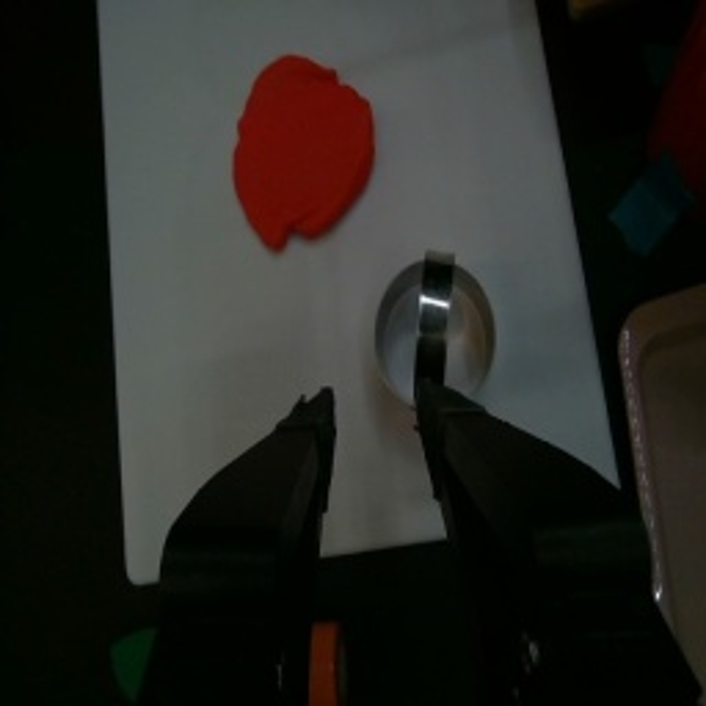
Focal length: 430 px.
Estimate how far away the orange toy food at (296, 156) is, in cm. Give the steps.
Physical size ≈ 7.6 cm
Edge pixels: (240, 134), (365, 184)
Apparent size = √((365 − 240)² + (184 − 134)²) = 135 px
Distance from the camera = focal length × physical size ÷ apparent size = 430 × 7.6 ÷ 135 = 24.2 cm
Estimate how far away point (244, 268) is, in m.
0.24
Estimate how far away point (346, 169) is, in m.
0.23
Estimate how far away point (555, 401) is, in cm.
20.8
